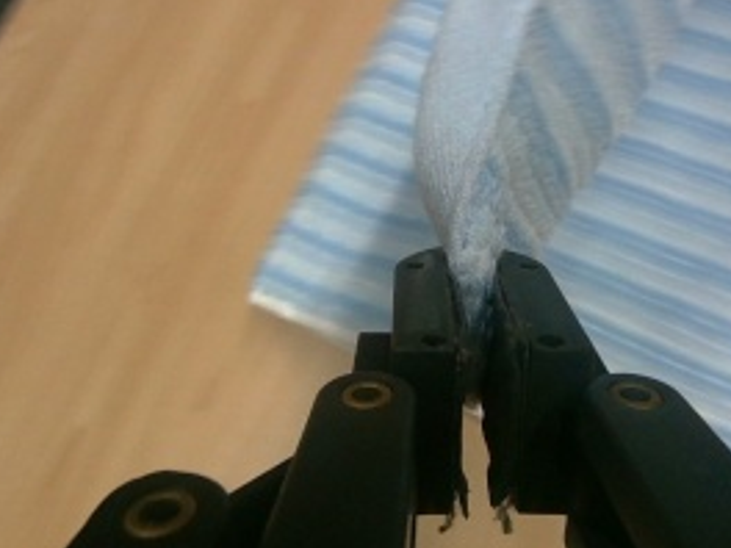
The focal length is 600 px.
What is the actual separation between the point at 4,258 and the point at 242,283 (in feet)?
0.488

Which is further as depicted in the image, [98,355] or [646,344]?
[98,355]

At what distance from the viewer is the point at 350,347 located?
0.861 feet

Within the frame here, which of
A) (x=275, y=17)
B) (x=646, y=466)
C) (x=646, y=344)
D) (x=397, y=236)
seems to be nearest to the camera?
(x=646, y=466)

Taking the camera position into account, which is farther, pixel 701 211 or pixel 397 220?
pixel 397 220

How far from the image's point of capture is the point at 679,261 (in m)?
0.225

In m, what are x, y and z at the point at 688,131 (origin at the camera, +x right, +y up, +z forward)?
(0.132, 0.058, 0.236)

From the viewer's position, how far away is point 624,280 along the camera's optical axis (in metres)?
0.230

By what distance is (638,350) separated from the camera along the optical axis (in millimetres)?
222

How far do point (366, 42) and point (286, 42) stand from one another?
4.5cm

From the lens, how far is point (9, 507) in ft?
0.975

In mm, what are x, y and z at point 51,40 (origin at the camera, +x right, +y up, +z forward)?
(-188, 141, 377)

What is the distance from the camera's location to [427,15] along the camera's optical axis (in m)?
0.292

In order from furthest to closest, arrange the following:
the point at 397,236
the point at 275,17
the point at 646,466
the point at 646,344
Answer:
the point at 275,17, the point at 397,236, the point at 646,344, the point at 646,466

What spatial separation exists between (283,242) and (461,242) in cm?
18.4

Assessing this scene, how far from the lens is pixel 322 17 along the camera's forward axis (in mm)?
314

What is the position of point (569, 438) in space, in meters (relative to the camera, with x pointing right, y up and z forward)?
(0.027, -0.022, 0.078)

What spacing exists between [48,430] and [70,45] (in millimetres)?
223

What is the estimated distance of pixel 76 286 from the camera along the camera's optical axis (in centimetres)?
32.0

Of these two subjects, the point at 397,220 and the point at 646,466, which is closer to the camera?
the point at 646,466

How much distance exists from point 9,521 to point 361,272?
0.206 meters

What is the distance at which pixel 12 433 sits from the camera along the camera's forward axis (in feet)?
1.012

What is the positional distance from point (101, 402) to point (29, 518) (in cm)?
6.3
